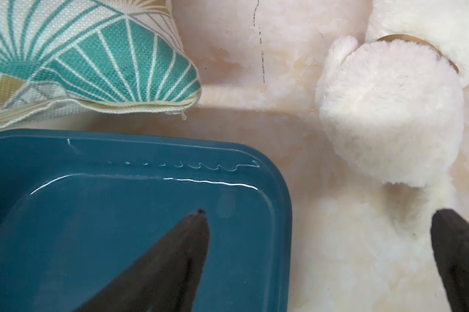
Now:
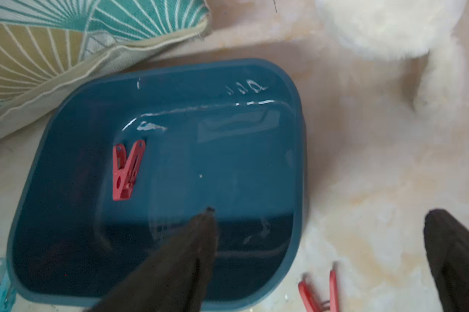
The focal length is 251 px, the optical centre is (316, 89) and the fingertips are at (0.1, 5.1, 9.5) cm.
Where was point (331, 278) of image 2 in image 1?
out of view
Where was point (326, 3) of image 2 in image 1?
[335, 114]
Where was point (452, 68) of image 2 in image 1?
[443, 205]
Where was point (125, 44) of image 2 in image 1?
[78, 99]
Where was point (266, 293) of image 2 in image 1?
out of view
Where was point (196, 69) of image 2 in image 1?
[161, 143]
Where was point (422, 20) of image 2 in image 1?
[426, 159]
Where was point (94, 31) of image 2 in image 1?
[42, 81]
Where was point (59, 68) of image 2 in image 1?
out of view
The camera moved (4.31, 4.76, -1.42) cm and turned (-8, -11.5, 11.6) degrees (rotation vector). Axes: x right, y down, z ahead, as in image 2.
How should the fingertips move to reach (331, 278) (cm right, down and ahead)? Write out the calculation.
In image 1: out of view, so can't triangulate
Depth by eye ≈ 20.3 cm
Right of the camera ≈ 1.2 cm
Down from the camera ≈ 14.4 cm
Offset = (right, down, depth) - fingertips = (1.2, 14.4, 20.3) - (0.1, 5.1, 9.5) = (1.1, 9.3, 10.8) cm
Between the fingers? no
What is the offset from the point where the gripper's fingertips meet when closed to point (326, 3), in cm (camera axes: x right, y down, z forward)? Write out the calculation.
In image 1: (335, 114)
Lens distortion: small, but non-square pixels can throw off triangulation
Depth by eye ≈ 19.3 cm
Right of the camera ≈ 0.8 cm
Down from the camera ≈ -6.2 cm
Offset = (right, down, depth) - fingertips = (0.8, -6.2, 19.3) - (0.1, 5.1, 9.5) = (0.7, -11.3, 9.8) cm
Between the fingers? no
